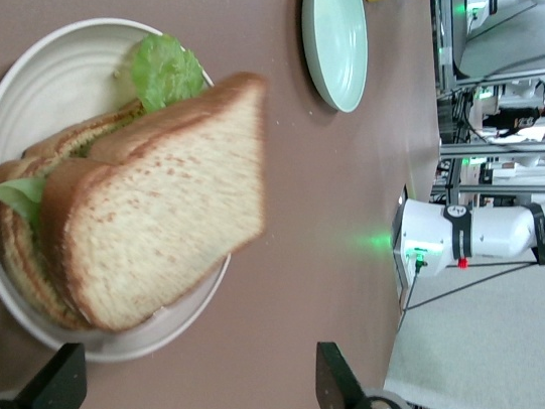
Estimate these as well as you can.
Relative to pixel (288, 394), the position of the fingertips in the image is higher.
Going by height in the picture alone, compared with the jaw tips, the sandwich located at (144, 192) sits higher.
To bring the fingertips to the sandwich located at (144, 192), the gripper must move 30 millimeters to the left, 64 millimeters up and 33 millimeters forward.
